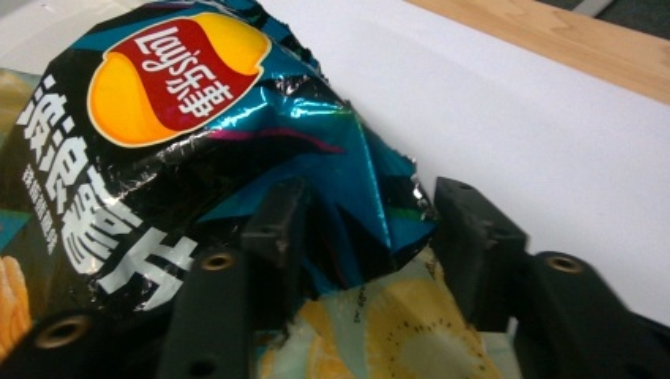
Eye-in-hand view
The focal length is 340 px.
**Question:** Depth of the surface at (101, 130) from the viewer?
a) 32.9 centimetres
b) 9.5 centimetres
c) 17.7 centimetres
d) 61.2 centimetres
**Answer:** b)

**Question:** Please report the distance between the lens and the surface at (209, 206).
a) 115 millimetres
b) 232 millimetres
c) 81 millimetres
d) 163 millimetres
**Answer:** c)

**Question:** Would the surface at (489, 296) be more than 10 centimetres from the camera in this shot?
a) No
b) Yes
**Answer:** a)

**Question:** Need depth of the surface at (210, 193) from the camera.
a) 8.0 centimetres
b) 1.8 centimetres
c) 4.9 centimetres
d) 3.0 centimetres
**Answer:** a)

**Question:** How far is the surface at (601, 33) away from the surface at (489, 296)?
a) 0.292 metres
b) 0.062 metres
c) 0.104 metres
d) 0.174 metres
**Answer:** a)

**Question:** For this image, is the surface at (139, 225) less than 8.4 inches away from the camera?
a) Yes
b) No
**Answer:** a)

